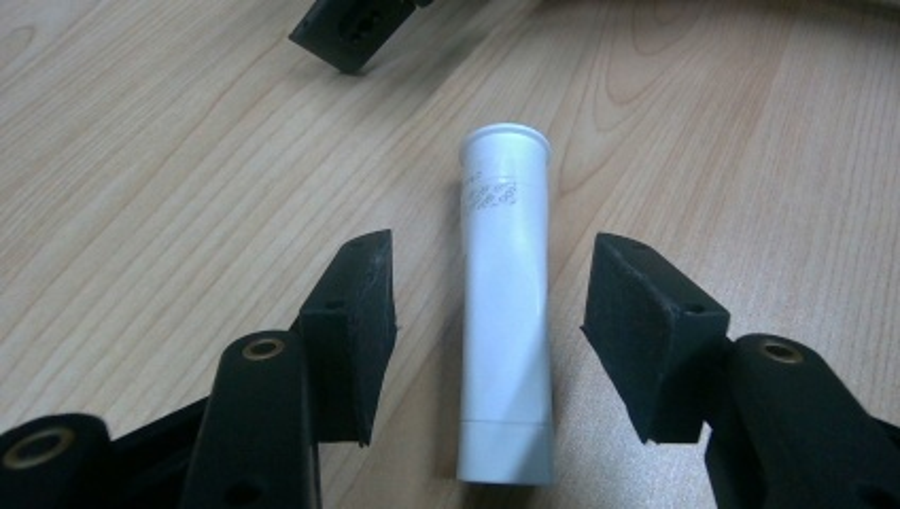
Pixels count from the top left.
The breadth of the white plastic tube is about 1.6 cm.
